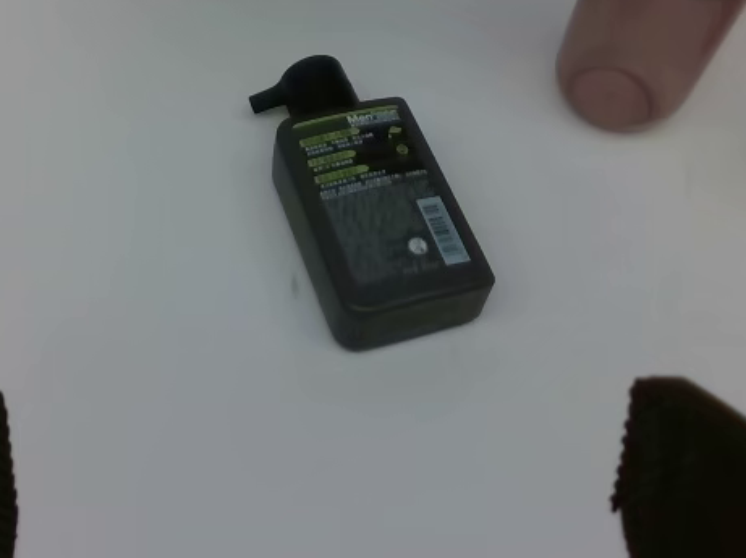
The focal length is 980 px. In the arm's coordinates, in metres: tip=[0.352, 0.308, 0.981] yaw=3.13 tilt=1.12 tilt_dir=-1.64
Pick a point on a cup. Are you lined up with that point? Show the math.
Cup: at (657, 10)
Where the gripper would land, going straight down: below the image
Gap right in the image ~ 0.169 m
Gap up in the image ~ 0.261 m
Image right, in the arm's axes = (cos(yaw), sin(yaw)) = (cos(3.13), sin(3.13)) = (-1.000, 0.012)
Image up, in the arm's axes = (-sin(yaw), cos(yaw)) = (-0.012, -1.000)
Move = gap right * image right + gap up * image up = 0.169 * (-1.000, 0.012) + 0.261 * (-0.012, -1.000) = (-0.172, -0.259) m
New position = tip + move = (0.352, 0.308) + (-0.172, -0.259) = (0.180, 0.049) m
Length of the move = sqrt((-0.172)**2 + (-0.259)**2) = 0.311 m
Lined up (within 0.02 m)? 0.311 >= 0.02, so no
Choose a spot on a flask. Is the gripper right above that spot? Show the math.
Flask: at (377, 214)
Where the gripper would land, going straight down: below the image
Gap right in the image ~ 0.056 m
Gap up in the image ~ 0.189 m
Image right, in the arm's axes = (cos(yaw), sin(yaw)) = (cos(3.13), sin(3.13)) = (-1.000, 0.012)
Image up, in the arm's axes = (-sin(yaw), cos(yaw)) = (-0.012, -1.000)
Move = gap right * image right + gap up * image up = 0.056 * (-1.000, 0.012) + 0.189 * (-0.012, -1.000) = (-0.058, -0.188) m
New position = tip + move = (0.352, 0.308) + (-0.058, -0.188) = (0.294, 0.120) m
Length of the move = sqrt((-0.058)**2 + (-0.188)**2) = 0.197 m
Lined up (within 0.02 m)? 0.197 >= 0.02, so no
